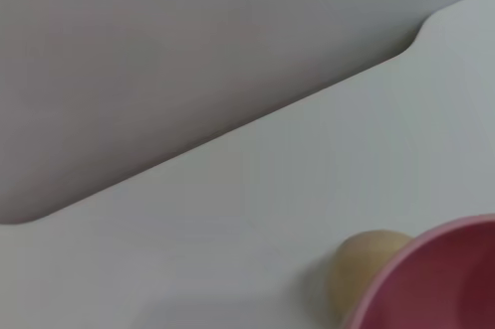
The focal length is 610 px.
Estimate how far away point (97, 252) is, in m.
0.396
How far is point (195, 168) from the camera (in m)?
0.431
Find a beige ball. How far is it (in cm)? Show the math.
Position in the image: (358, 268)
Endpoints: (327, 299), (386, 229)
Size in pixels = sqrt((386 - 327)^2 + (299 - 229)^2) = 92 px
Physical size: about 5.0 cm
Distance from the camera = focal length * physical size / size in pixels = 610 * 5.0 / 92 = 33.2 cm
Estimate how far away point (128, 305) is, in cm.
36.9
